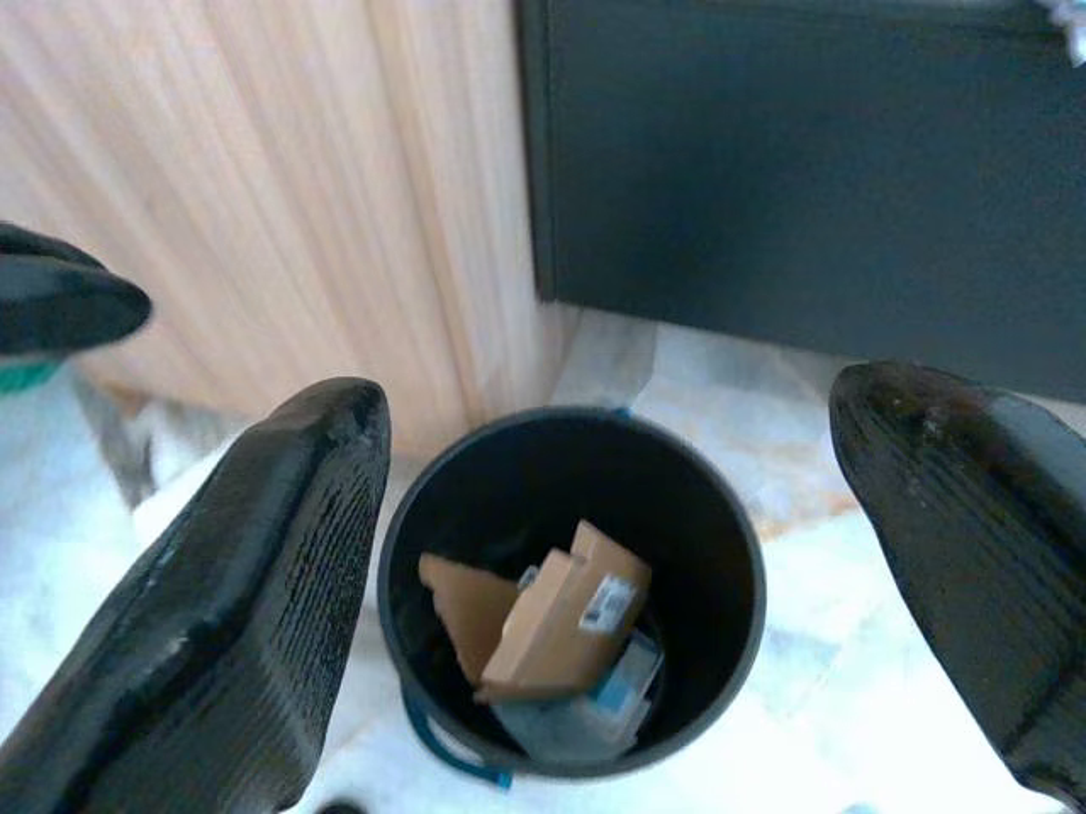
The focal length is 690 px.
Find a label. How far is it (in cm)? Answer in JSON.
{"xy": [608, 606], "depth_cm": 59.0}
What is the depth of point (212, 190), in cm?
52.0
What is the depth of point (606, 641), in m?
0.606
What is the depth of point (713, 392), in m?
0.888
